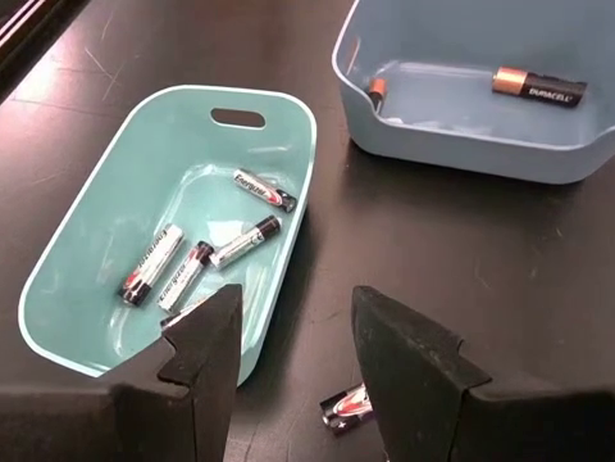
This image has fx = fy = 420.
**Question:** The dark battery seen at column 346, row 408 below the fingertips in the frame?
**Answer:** Yes.

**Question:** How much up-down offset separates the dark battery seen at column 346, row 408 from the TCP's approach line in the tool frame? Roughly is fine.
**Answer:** 77 mm down relative to the gripper axis.

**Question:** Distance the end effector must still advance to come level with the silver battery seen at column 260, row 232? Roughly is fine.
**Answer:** The silver battery seen at column 260, row 232 is 116 mm ahead.

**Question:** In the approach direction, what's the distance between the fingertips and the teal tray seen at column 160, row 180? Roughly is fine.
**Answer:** Looks like 146 mm.

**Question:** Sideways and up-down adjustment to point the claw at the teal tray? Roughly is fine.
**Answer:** Needs 70 mm left and 2 mm up to point at the teal tray.

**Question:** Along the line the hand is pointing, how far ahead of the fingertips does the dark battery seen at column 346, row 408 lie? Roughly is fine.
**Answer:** 47 mm forward.

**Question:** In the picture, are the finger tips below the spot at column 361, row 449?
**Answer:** No.

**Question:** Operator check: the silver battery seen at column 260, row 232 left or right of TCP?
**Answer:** Left, as far as I can tell.

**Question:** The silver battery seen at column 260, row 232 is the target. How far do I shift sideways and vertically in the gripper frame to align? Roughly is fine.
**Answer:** Aligning the claw with the silver battery seen at column 260, row 232 in the gripper's frame takes 10 mm left and 21 mm down.

